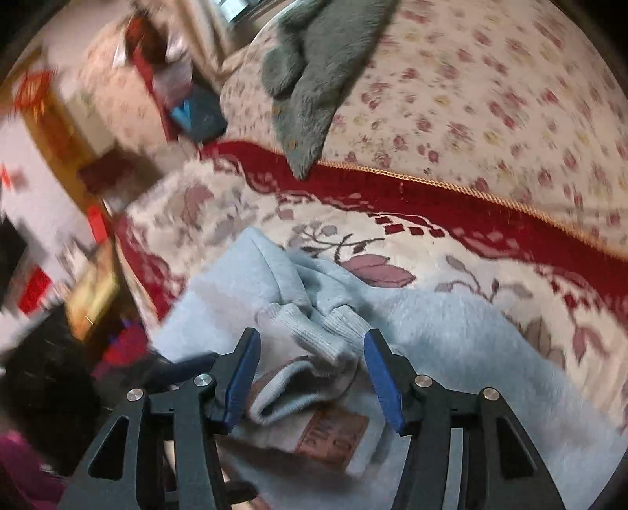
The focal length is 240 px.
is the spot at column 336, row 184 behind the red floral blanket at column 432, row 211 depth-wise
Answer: Yes
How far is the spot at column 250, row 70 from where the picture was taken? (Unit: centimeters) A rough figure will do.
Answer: Around 57 centimeters
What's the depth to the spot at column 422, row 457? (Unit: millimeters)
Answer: Around 40 millimeters
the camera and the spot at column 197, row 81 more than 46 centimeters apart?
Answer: Yes
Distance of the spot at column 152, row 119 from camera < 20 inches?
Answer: No
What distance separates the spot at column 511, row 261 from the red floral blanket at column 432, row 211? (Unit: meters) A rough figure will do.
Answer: Around 0.14 meters
